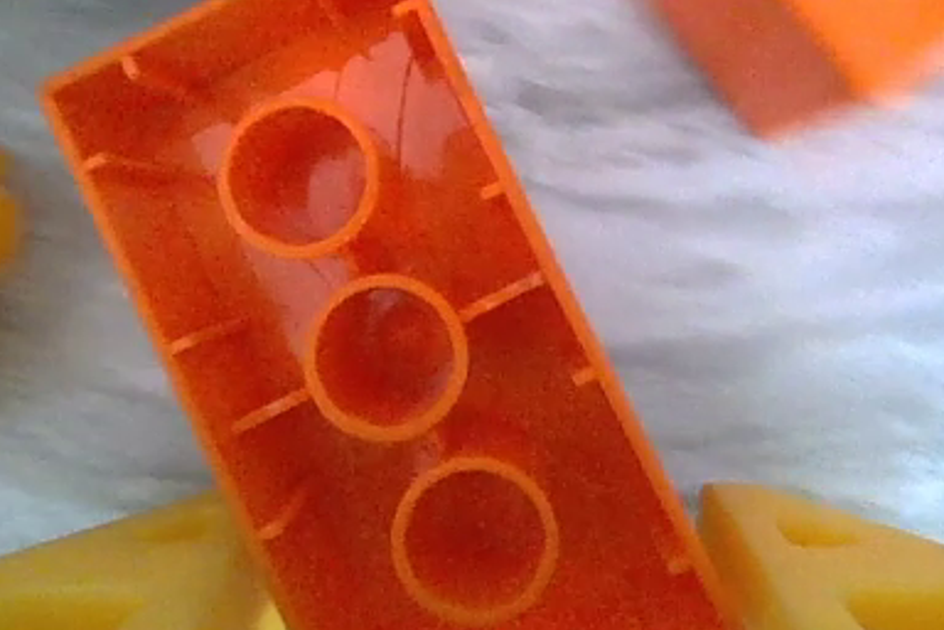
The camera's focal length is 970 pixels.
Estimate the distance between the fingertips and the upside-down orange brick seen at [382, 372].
About 2.9 cm straight-line.

